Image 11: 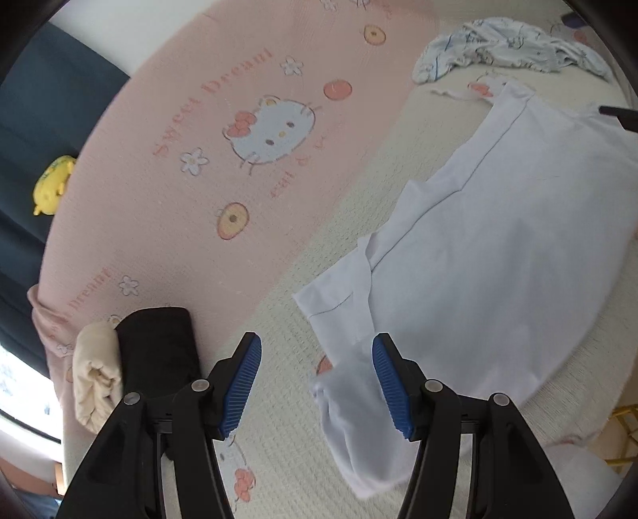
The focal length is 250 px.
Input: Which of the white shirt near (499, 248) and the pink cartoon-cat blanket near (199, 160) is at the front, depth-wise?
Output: white shirt
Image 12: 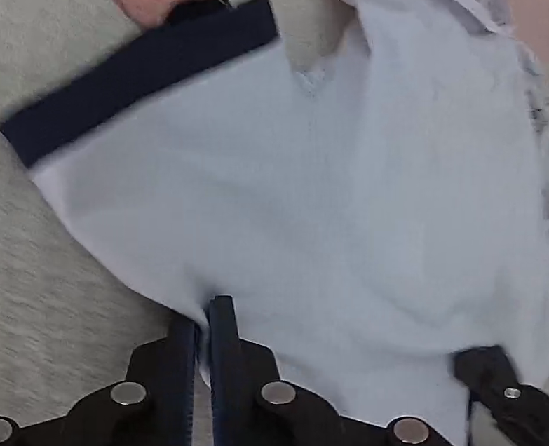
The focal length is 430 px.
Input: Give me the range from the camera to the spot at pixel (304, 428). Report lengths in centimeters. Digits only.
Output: 7.2
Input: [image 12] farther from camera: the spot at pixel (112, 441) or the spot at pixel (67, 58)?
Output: spot at pixel (67, 58)
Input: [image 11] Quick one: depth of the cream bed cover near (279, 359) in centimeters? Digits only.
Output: 26.6
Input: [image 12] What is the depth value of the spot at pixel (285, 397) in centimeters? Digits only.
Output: 8.1
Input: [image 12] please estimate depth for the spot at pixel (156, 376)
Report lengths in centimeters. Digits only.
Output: 8.8
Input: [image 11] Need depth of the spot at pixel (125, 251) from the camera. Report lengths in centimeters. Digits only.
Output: 40.9
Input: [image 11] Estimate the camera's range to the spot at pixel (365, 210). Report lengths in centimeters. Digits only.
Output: 28.2
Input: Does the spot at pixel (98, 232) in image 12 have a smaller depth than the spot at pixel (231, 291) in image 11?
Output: yes
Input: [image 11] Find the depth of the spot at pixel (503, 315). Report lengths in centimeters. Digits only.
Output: 14.1
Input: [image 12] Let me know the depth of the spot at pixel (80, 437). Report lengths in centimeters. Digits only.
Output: 6.3
